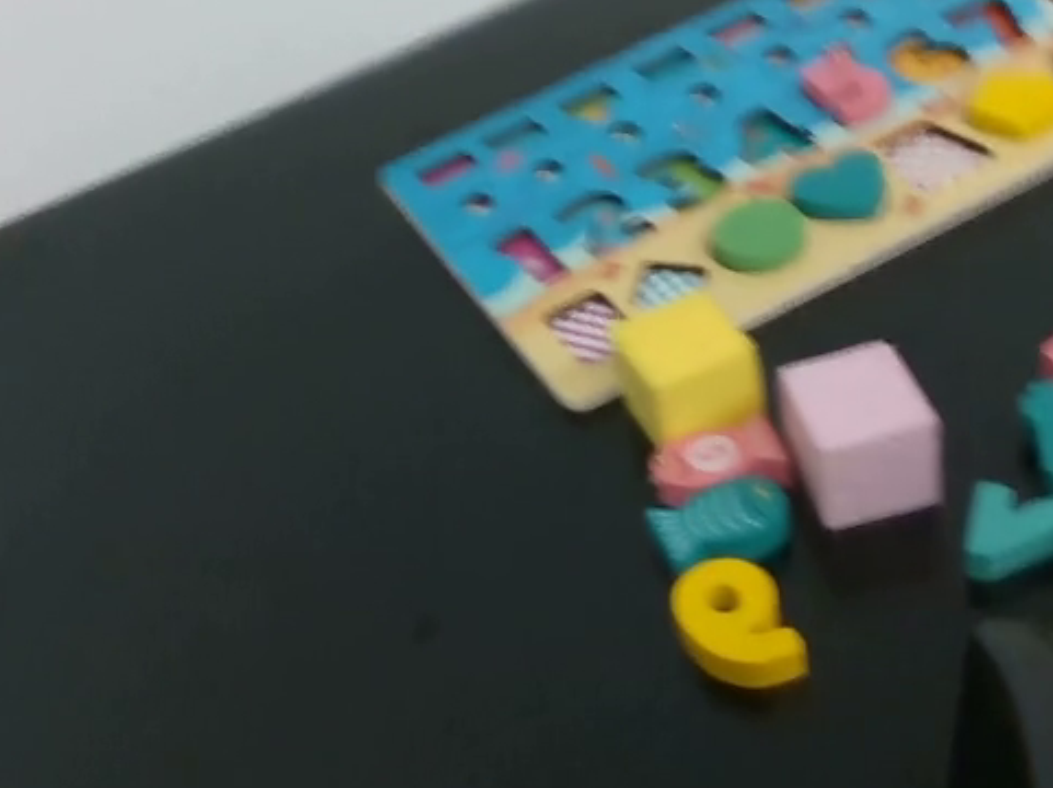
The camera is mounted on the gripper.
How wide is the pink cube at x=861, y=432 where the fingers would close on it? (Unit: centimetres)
It's about 4.3 cm across.
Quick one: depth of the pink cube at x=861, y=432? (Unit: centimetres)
It's 37.5 cm away.
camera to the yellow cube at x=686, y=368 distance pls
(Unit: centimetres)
41.1 cm or so.
